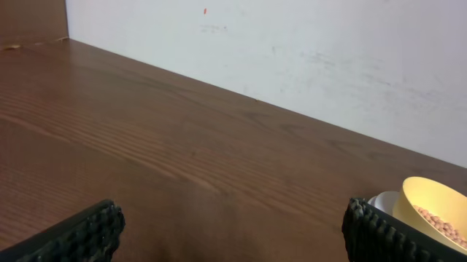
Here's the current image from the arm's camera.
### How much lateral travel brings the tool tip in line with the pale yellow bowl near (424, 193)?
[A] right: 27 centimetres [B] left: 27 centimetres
[A] right: 27 centimetres

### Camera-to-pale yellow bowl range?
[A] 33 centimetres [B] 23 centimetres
[A] 33 centimetres

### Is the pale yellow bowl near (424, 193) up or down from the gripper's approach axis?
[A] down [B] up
[A] down

